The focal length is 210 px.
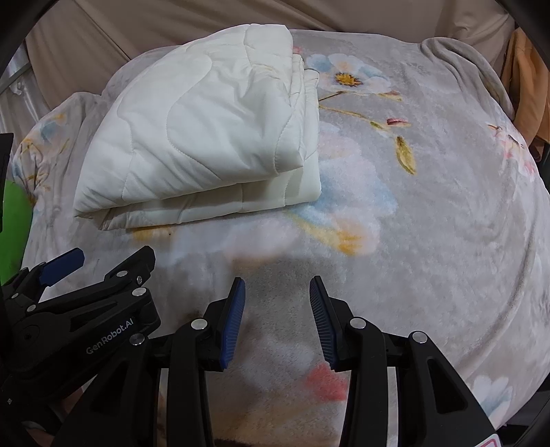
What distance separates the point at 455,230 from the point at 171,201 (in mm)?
292

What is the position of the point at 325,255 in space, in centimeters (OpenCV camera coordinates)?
(4.2, 2.1, 17.7)

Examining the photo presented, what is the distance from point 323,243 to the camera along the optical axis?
0.18 metres

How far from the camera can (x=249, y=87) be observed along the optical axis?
126 mm

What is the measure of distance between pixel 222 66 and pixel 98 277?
0.26 meters

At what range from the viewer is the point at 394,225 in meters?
0.18

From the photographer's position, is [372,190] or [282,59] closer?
[282,59]

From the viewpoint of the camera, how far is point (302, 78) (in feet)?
0.58

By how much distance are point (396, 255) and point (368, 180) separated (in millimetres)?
87

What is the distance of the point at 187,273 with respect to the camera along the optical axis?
0.18 m

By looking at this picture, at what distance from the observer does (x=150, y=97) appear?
13.7cm

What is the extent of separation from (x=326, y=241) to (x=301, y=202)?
4.1 centimetres

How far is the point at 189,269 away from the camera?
0.597 feet

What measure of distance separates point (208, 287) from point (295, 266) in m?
0.08

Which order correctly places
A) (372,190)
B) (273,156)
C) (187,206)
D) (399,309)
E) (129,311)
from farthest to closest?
(372,190), (187,206), (399,309), (273,156), (129,311)

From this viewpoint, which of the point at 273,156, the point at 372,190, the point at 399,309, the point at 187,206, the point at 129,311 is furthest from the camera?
the point at 372,190

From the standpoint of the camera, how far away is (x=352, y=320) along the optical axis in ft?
0.25

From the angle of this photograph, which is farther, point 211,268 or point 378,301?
point 211,268

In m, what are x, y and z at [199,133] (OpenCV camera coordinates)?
(-0.052, -0.066, 0.127)

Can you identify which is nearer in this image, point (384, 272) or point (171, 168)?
point (171, 168)

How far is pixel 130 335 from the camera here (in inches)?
2.68

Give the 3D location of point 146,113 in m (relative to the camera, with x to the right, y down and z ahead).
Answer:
(-0.109, -0.099, 0.133)

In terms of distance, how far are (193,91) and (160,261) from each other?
160mm
